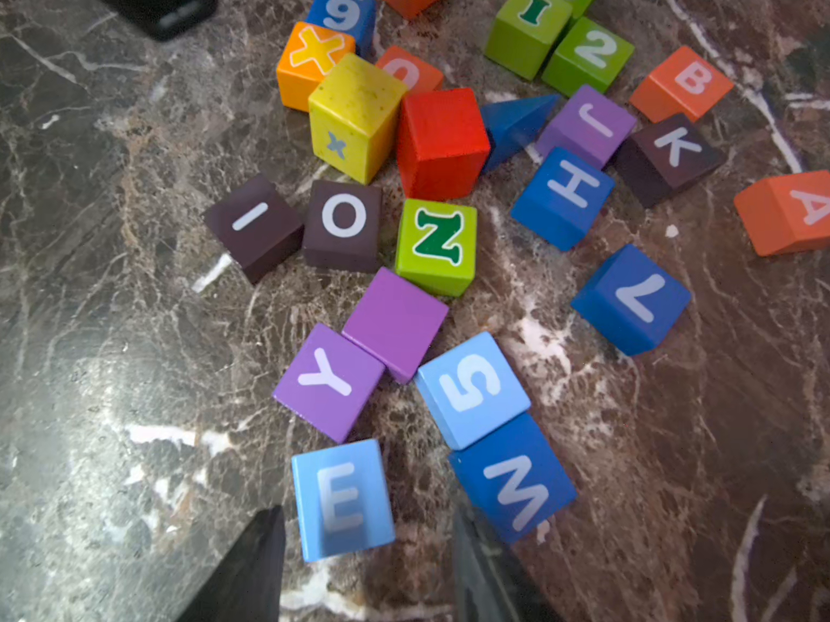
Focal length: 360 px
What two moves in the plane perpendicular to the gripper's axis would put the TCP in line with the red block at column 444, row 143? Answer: 30 millimetres to the right, 83 millimetres up.
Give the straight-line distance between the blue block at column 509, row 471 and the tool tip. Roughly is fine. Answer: 55 millimetres.
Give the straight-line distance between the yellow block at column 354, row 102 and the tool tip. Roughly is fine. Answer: 138 millimetres.
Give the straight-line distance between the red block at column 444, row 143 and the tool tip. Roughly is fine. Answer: 125 millimetres.
